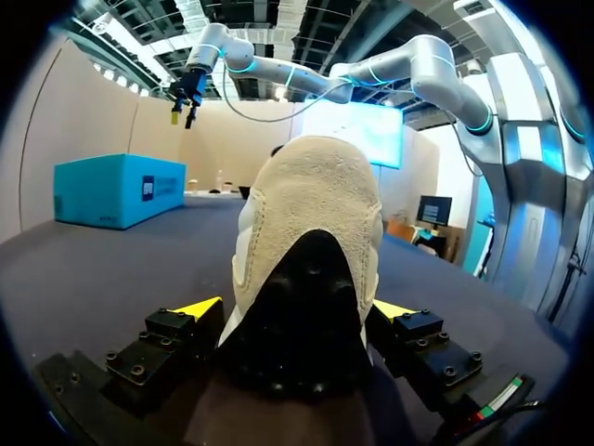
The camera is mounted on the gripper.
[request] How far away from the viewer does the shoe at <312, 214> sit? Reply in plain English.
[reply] In this image, the depth of the shoe at <312, 214> is roughly 5.8 cm.
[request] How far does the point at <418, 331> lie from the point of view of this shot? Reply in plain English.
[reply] The camera sees the point at <418, 331> at a depth of 6.0 cm.
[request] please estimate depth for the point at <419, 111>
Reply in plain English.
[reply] From the lens, the point at <419, 111> is about 358.9 cm away.
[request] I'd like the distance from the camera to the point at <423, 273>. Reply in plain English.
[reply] From where the picture was taken, the point at <423, 273> is about 25.4 cm away.
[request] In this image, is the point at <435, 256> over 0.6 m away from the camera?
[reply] Nope
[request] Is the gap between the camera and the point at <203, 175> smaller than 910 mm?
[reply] Nope
